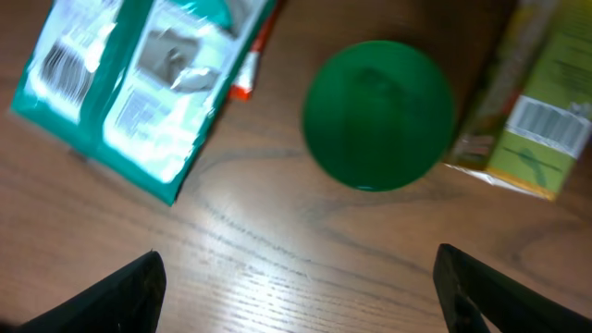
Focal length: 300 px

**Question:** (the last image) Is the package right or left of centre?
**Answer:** right

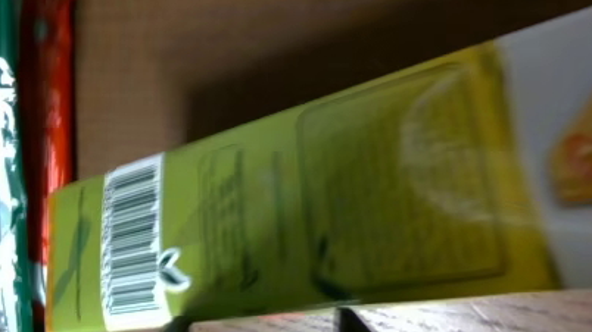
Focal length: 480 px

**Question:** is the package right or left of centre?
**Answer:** right

